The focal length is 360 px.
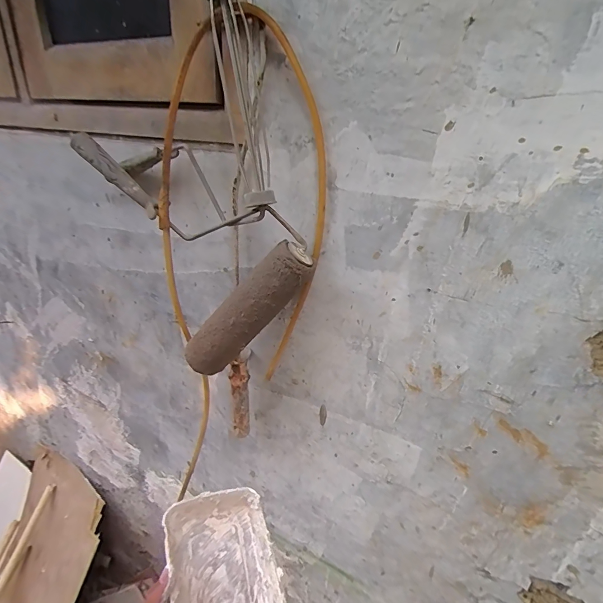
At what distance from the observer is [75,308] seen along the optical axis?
0.801 metres

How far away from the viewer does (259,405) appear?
0.633 meters

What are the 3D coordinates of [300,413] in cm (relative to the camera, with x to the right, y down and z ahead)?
(-0.2, 18.7, 59.4)

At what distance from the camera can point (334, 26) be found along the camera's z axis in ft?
1.206

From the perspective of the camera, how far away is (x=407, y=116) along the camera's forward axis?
36.5cm

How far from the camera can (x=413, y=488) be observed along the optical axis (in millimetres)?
543

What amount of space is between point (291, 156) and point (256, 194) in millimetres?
78

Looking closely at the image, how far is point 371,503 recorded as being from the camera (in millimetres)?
600

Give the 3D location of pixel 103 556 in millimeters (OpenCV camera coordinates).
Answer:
(-675, 870, 1212)

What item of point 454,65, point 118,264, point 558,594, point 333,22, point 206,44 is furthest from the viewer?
point 118,264

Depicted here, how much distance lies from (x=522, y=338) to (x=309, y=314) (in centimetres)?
26.0

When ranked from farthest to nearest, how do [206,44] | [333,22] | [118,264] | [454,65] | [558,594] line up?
1. [118,264]
2. [558,594]
3. [206,44]
4. [333,22]
5. [454,65]

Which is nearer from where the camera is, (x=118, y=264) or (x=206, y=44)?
(x=206, y=44)

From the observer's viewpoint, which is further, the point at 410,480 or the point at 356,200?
the point at 410,480

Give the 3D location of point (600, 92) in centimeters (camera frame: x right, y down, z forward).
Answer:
(24.8, -17.3, 29.5)

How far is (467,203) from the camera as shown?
0.368 m

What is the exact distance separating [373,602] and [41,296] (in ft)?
3.231

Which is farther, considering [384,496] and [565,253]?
[384,496]

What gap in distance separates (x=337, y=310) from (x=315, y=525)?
1.557ft

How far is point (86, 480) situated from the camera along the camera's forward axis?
3.677 ft

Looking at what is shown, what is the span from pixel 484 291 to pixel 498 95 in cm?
19.1

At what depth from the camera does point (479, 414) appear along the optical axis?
44.5cm

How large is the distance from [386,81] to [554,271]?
256 mm
